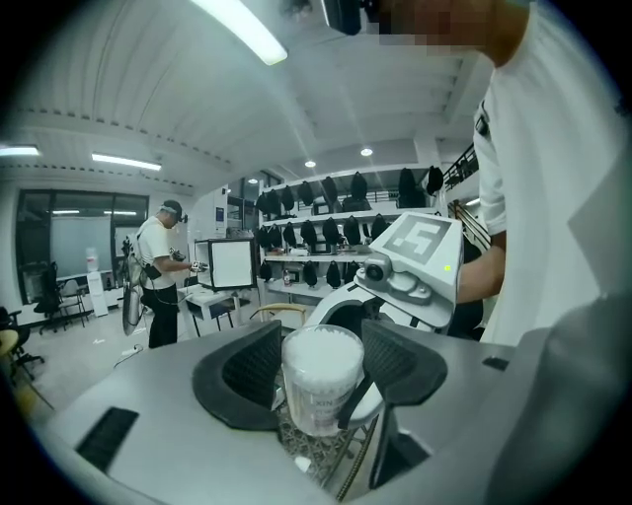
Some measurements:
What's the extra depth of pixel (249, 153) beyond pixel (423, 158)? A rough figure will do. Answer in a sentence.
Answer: It's 0.8 m farther away.
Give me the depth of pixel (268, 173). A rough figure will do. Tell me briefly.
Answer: Depth: 6.5 m.
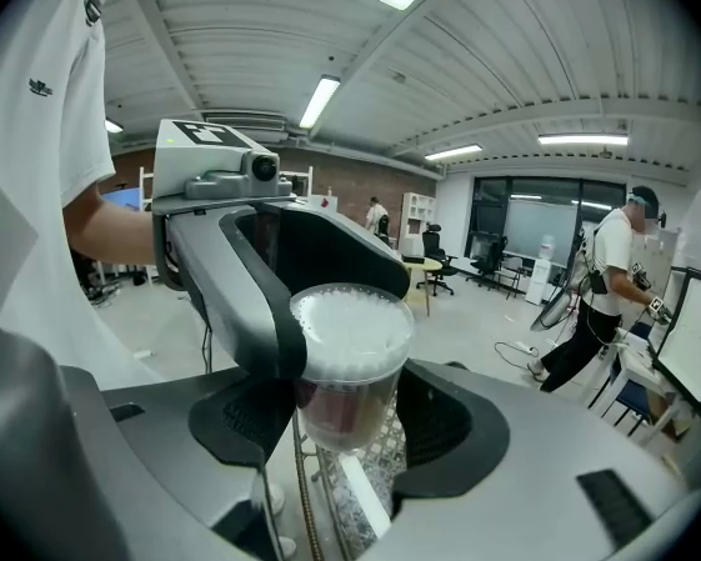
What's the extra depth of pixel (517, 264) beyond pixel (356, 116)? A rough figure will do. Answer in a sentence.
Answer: It's 0.6 m farther away.
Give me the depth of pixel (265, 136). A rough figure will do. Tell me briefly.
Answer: Depth: 2.6 m.
